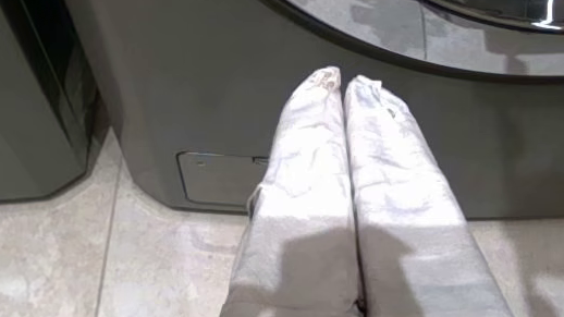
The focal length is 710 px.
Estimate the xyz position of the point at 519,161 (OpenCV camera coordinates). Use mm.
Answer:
(217, 2, 656)

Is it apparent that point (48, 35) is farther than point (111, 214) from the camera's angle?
No

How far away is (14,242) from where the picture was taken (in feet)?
2.561

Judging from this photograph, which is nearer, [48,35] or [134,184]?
[48,35]

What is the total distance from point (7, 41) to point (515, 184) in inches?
18.94

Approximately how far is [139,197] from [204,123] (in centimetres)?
22.9

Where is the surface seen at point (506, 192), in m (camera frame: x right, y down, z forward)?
(0.225, 0.033, 0.719)

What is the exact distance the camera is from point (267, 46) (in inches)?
19.77

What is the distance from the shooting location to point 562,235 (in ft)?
2.593

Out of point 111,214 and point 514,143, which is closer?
point 514,143

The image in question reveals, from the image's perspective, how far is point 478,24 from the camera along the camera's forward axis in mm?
454

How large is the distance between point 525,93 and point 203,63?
24.6cm

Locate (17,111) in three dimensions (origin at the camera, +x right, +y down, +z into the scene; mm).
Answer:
(-236, -43, 638)

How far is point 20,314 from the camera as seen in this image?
29.36 inches

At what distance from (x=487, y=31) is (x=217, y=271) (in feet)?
1.377

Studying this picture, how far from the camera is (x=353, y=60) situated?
0.512 metres

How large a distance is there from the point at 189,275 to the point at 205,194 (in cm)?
9.2

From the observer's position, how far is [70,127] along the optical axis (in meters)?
0.723

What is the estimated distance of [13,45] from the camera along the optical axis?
570 millimetres

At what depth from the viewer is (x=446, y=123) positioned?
1.941 ft

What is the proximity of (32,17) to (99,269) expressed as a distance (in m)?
0.298
